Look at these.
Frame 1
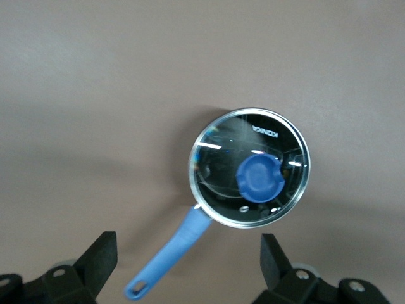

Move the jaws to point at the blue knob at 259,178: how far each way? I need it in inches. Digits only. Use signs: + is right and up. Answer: [3.1, 0.8]
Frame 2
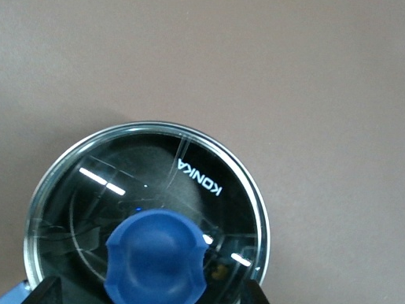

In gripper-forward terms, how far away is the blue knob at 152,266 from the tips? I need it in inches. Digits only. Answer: 0.3
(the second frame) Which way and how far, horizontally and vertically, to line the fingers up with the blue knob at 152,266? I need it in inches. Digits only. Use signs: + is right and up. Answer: [0.0, 0.6]
